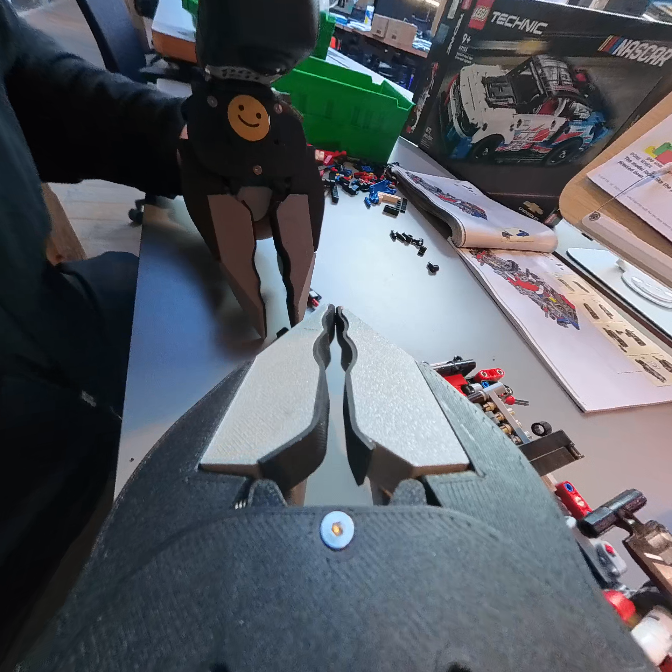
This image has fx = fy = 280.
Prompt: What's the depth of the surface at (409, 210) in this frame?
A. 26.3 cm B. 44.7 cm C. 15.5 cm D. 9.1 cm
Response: B

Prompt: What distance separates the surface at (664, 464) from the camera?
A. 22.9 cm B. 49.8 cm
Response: A

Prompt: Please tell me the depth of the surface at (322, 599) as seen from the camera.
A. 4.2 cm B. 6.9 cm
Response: A

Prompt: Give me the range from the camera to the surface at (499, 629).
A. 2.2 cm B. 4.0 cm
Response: B

